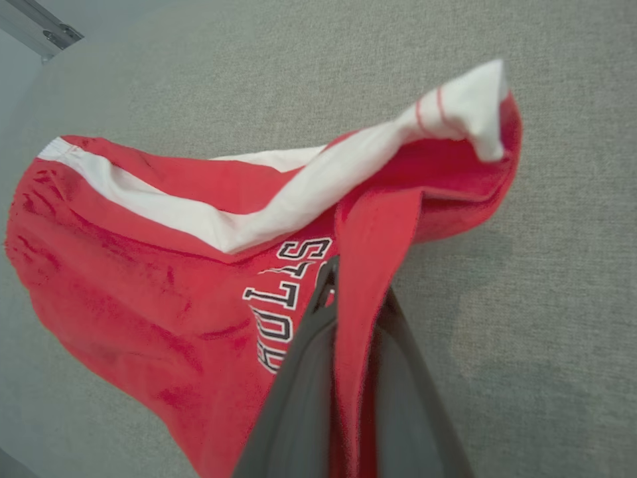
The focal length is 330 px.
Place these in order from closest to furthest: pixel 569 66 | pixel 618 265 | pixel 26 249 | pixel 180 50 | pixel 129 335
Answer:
pixel 618 265
pixel 569 66
pixel 129 335
pixel 26 249
pixel 180 50

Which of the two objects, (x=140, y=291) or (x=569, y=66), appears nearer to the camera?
(x=569, y=66)

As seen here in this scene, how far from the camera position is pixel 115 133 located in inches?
11.89

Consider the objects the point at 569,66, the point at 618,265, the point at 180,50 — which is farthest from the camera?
the point at 180,50

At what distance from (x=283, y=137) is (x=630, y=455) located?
224mm

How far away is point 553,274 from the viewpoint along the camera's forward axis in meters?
0.130

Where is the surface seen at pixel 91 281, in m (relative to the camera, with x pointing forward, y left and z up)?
(0.206, 0.138, -0.026)

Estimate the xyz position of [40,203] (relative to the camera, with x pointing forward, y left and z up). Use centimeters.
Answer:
(22.6, 18.7, 2.4)

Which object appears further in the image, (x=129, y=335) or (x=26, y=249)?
(x=26, y=249)

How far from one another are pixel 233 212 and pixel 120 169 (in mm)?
97

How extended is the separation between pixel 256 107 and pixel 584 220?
20.5 cm

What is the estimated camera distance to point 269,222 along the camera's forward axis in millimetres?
148

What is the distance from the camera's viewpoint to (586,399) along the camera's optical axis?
0.116 metres

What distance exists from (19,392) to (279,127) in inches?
12.07

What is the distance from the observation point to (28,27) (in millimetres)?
803

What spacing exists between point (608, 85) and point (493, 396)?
0.152 m

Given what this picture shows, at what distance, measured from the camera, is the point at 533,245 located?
136mm

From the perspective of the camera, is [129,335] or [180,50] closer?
[129,335]

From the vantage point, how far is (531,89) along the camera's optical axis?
0.509ft

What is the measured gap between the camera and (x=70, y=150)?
0.235 m

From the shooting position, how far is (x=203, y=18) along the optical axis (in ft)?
1.024

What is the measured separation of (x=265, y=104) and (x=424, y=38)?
111 mm

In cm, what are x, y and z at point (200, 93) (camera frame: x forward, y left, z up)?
(26.5, 9.3, 11.6)
